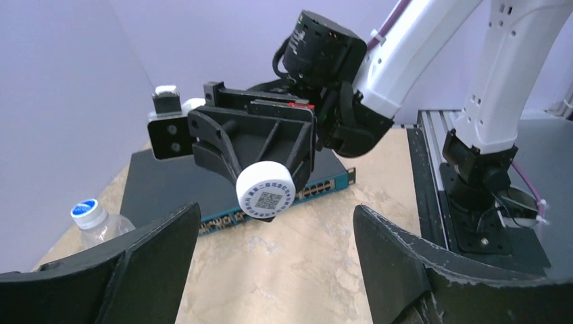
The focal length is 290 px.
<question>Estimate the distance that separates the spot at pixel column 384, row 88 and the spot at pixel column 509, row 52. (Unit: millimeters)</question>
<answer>150</answer>
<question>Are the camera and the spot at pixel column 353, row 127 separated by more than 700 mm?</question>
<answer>nope</answer>
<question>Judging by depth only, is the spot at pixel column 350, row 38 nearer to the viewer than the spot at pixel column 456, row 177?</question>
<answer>yep</answer>
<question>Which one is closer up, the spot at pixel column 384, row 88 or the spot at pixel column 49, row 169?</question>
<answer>spot at pixel column 384, row 88</answer>
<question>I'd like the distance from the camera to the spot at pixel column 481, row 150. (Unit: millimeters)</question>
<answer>387</answer>
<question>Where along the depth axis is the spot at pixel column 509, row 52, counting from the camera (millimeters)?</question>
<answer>313</answer>
